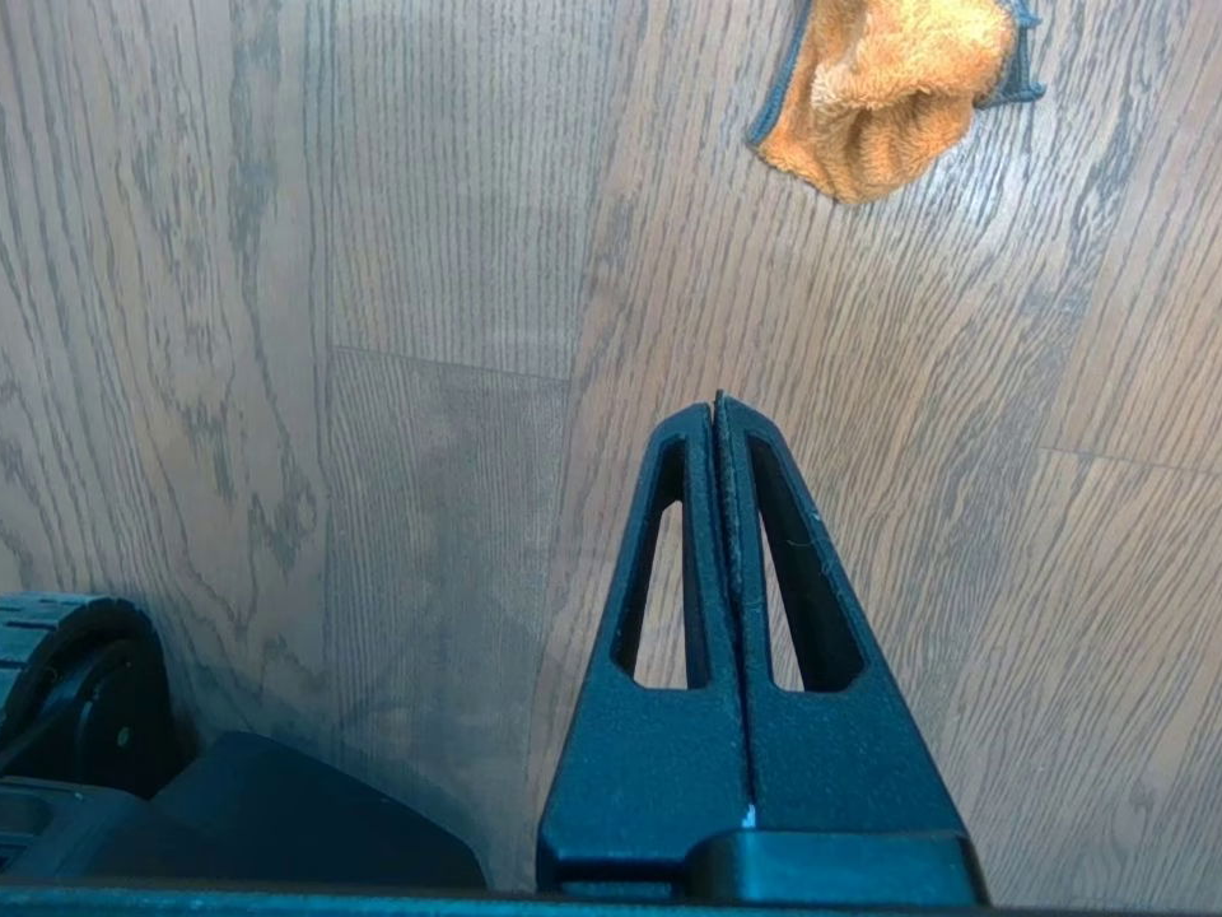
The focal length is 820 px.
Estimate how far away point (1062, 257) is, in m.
0.399
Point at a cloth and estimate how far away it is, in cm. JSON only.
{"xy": [886, 89], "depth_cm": 29.8}
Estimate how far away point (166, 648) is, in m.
0.503
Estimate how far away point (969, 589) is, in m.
0.469
